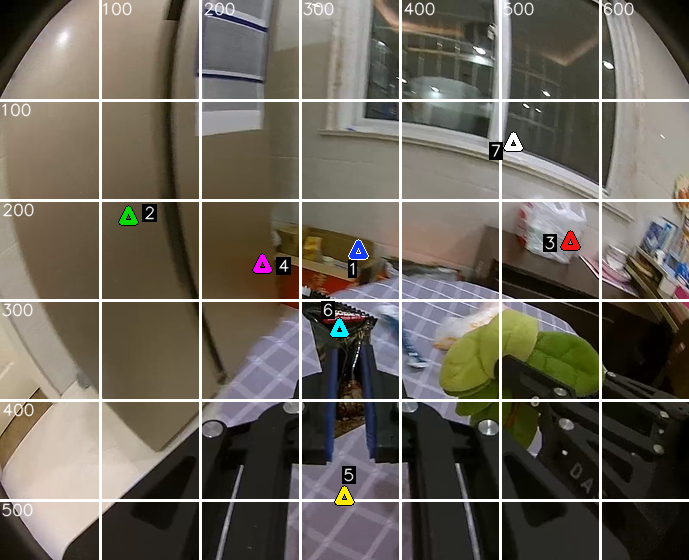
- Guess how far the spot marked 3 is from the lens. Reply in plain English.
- It's about 71.5 cm away.
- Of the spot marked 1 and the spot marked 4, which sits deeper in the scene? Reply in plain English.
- The spot marked 1, by depth.
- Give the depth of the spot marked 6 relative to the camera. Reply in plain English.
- It's 12.8 cm away.
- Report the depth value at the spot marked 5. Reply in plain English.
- Approximately 16.4 cm.
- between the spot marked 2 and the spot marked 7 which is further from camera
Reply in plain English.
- The spot marked 7 is deeper.
